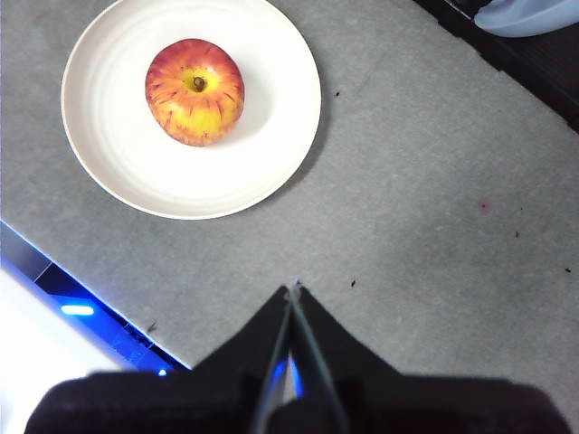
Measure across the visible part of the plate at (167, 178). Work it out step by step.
Real size ~ 19.9 cm
Edge pixels: (61, 109), (319, 109)
Apparent size = 319 - 61 = 258 px
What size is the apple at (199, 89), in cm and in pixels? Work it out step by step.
Real size ~ 6.9 cm
Edge pixels: (152, 113), (239, 70)
Apparent size = sqrt((239 - 152)**2 + (113 - 70)**2) = 97 px
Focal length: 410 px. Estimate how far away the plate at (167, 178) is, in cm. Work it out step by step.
Distance = focal length * real size / apparent size = 410 * 19.9 / 258 = 31.6 cm
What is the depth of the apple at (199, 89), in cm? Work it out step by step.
Distance = focal length * real size / apparent size = 410 * 6.9 / 97 = 29.2 cm
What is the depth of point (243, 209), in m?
0.318
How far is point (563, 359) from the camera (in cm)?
33.7
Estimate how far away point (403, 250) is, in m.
0.340
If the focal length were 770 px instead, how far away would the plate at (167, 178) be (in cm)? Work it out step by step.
Distance = focal length * real size / apparent size = 770 * 19.9 / 258 = 59.4 cm
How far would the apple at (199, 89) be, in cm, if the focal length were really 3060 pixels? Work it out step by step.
Distance = focal length * real size / apparent size = 3060 * 6.9 / 97 = 217.7 cm
